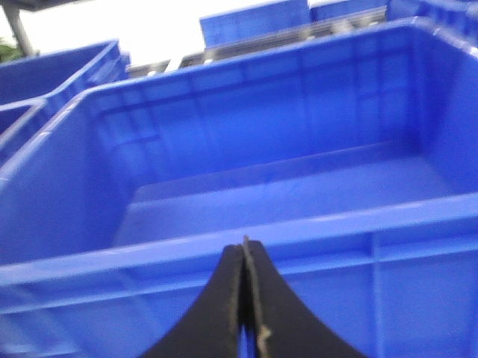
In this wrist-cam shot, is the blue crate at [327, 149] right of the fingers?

yes

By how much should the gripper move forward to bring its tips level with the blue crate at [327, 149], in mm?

379mm

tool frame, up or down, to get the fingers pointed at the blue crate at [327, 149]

down

